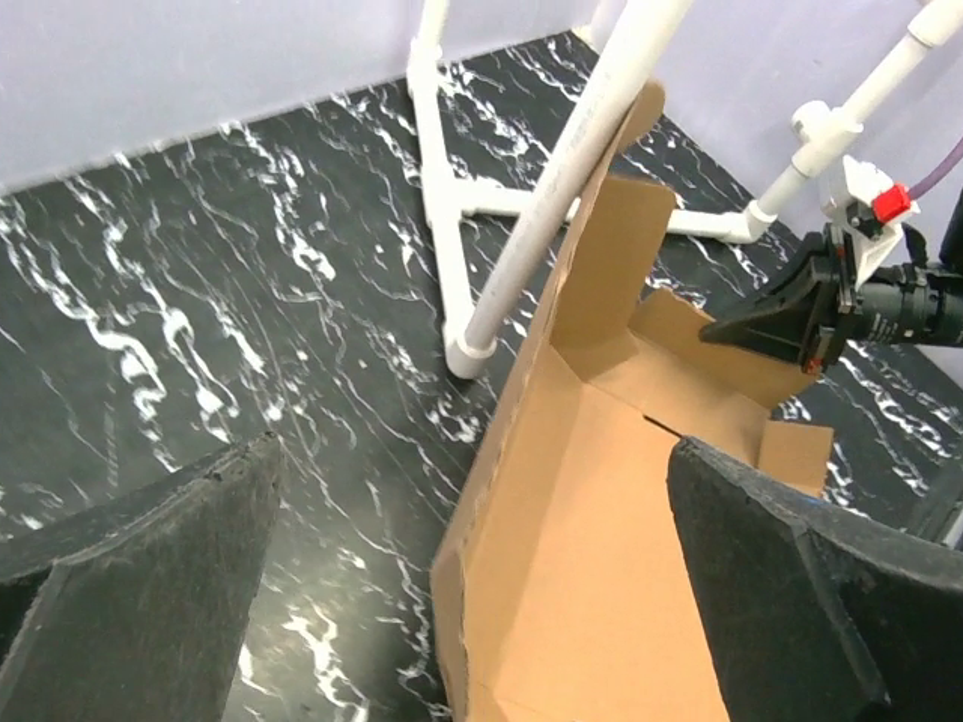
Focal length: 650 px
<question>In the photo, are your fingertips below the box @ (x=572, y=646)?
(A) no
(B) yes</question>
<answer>A</answer>
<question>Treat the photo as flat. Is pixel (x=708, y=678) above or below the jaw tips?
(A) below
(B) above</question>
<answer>A</answer>
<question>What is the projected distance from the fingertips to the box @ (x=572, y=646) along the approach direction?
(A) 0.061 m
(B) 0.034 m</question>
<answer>A</answer>
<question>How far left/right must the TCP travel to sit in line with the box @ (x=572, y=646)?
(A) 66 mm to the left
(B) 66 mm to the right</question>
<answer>B</answer>
